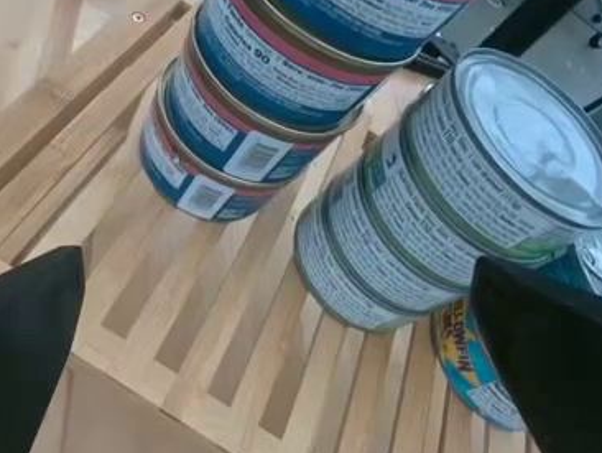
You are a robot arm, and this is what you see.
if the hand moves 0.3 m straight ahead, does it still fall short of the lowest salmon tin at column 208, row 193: No
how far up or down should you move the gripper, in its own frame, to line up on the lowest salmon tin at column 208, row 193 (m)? Down by 0.037 m
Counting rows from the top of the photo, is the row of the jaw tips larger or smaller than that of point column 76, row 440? Smaller
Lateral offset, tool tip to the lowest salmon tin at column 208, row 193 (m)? Left by 0.023 m
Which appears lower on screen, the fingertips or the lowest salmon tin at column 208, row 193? The fingertips
